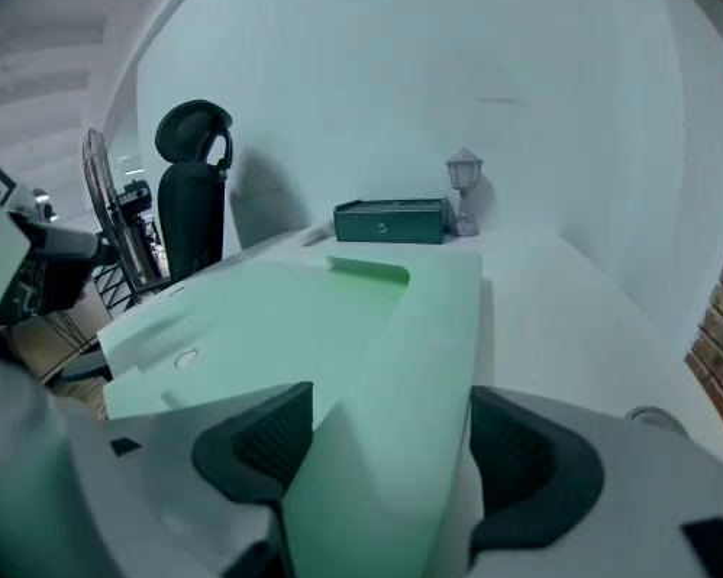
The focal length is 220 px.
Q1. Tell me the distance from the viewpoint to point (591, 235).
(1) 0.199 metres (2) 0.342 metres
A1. 2

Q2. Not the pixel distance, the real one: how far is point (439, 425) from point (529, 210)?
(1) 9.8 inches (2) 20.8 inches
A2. 2

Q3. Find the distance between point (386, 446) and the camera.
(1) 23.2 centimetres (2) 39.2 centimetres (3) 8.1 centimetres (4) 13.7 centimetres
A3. 3

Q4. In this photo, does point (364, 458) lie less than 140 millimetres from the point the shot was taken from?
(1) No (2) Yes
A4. 2

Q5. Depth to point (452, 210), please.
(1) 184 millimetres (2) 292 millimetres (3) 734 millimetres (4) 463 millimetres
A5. 4

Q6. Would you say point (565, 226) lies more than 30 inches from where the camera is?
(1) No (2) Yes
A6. 1

